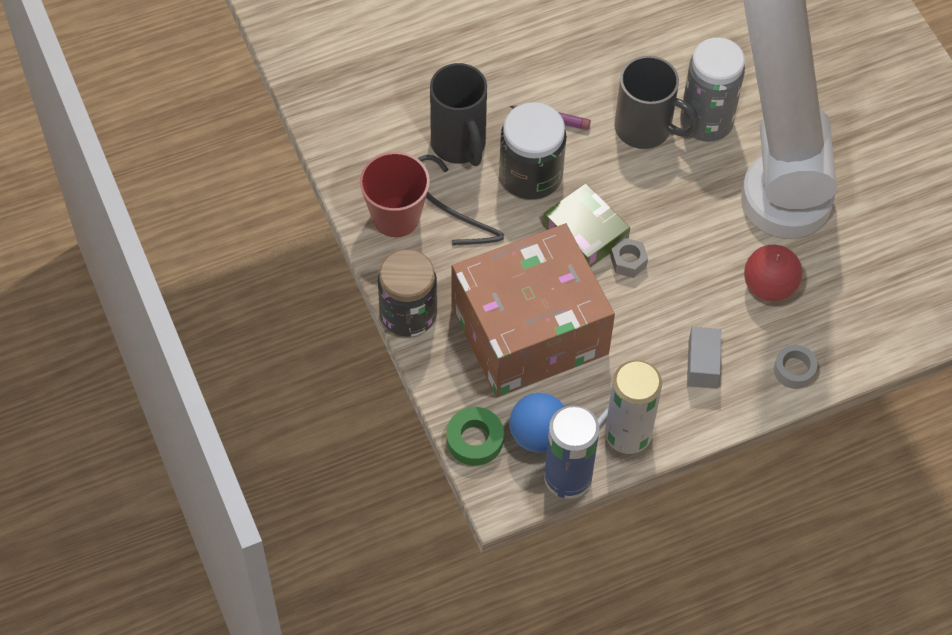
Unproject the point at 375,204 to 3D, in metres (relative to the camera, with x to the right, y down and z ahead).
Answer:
(-0.116, -0.130, 2.309)

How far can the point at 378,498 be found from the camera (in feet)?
10.323

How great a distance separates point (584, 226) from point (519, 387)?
0.709ft

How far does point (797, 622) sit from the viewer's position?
305.5 centimetres

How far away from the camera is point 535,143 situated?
2324 mm

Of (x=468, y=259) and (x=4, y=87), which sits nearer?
(x=468, y=259)

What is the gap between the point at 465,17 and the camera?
2.540 meters

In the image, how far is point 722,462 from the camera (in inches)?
125.35

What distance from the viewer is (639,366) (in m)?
2.151

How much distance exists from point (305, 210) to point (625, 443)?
1307mm

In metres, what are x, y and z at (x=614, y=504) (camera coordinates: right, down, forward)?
(0.218, 0.294, 3.146)

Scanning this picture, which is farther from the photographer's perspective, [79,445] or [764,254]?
[79,445]

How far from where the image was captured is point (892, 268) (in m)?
2.369

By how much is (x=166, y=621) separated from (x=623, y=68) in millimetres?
1194

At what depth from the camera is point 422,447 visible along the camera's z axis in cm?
319.0

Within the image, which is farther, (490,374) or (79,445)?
(79,445)

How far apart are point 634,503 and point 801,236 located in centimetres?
87.0

